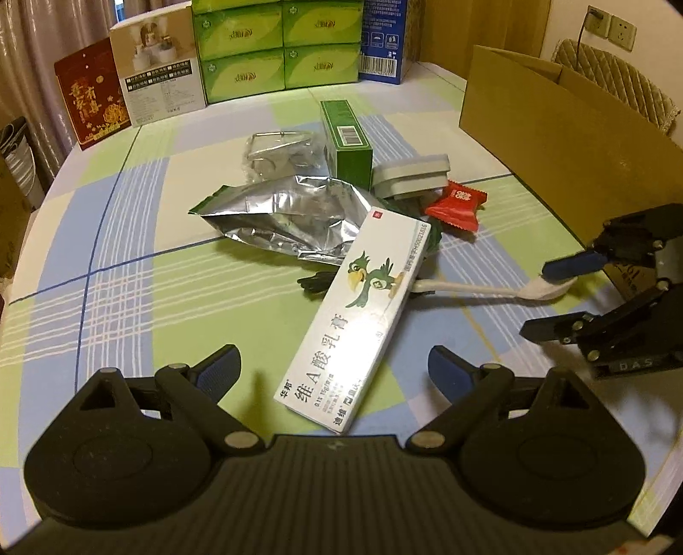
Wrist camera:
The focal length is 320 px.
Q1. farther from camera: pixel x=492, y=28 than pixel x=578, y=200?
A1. yes

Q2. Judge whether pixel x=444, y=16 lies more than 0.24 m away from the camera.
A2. yes

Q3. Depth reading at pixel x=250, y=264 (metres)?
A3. 0.235 m

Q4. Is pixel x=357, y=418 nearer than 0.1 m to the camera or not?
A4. no

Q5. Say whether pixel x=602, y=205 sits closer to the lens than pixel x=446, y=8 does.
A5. yes

